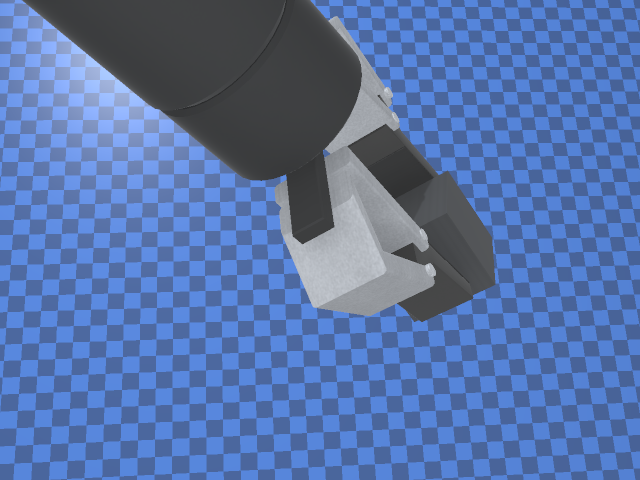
Between the spot at pixel [505, 273] and the spot at pixel [243, 170], which is further from where the shot was taken? Answer in a sentence. Given the spot at pixel [243, 170] and the spot at pixel [505, 273], the farther one from the lens is the spot at pixel [505, 273].
Given 11 inches, is the spot at pixel [86, 233] nearer the camera than that? no
Tell me how far into the scene the spot at pixel [465, 229] sits, measured from the camera. Tell me briefly. The depth of the spot at pixel [465, 229] is 12.4 inches.
